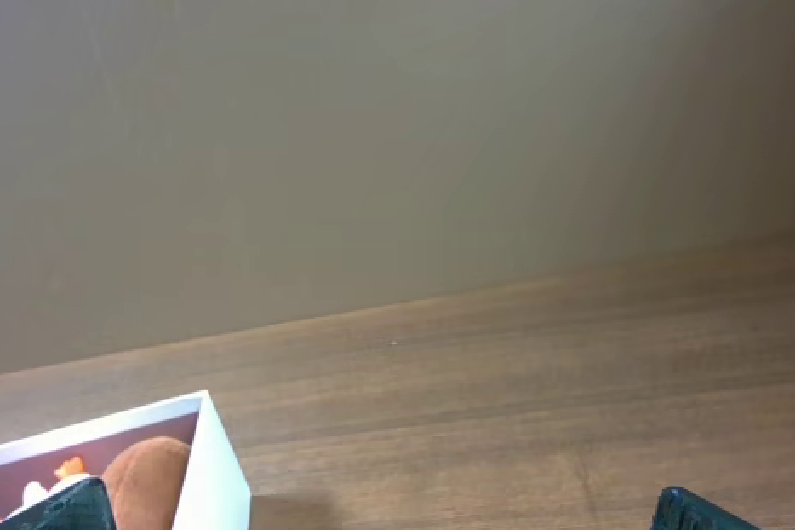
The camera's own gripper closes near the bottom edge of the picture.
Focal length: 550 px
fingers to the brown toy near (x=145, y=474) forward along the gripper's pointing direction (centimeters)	16.3
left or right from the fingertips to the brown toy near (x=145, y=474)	left
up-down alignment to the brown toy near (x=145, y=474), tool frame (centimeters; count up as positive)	-13.9
